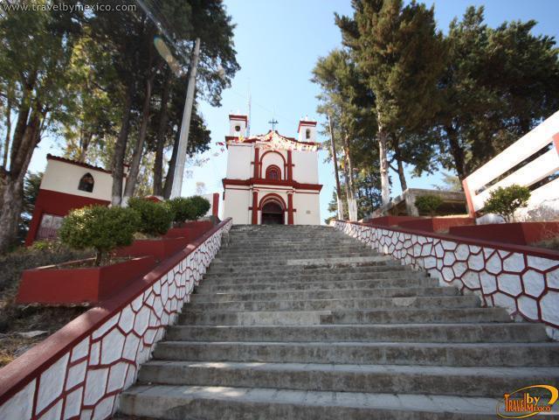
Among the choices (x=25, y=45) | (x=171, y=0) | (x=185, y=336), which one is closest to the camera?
(x=185, y=336)

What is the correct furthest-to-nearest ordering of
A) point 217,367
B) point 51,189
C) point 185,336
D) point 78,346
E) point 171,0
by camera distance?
1. point 51,189
2. point 171,0
3. point 185,336
4. point 217,367
5. point 78,346

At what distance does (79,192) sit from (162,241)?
12349mm

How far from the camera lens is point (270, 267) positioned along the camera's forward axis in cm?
569

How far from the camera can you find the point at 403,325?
3086 millimetres

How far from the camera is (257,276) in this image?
5.02 m

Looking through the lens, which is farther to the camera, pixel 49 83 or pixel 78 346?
pixel 49 83

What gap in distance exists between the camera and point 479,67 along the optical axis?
1491cm

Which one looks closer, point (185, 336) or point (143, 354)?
point (143, 354)

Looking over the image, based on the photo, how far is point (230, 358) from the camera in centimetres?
292

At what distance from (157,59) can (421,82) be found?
11924 millimetres

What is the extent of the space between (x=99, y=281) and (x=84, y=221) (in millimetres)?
1013

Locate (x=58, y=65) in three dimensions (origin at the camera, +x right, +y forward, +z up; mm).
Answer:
(-7363, 8477, 4807)

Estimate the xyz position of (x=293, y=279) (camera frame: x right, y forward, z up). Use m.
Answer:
(0.28, 4.89, -1.33)

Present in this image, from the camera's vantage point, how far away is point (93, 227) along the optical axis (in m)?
3.24

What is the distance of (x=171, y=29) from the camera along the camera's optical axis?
9.91 meters

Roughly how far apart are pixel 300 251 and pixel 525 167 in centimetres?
646

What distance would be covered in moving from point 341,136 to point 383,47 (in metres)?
6.39

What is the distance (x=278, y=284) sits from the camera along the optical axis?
461 centimetres

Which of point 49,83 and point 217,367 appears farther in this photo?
point 49,83

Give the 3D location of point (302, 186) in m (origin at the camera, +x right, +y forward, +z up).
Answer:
(1.62, 17.84, 1.62)

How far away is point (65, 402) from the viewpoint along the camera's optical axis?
1900mm

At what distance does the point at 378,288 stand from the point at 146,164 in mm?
20733
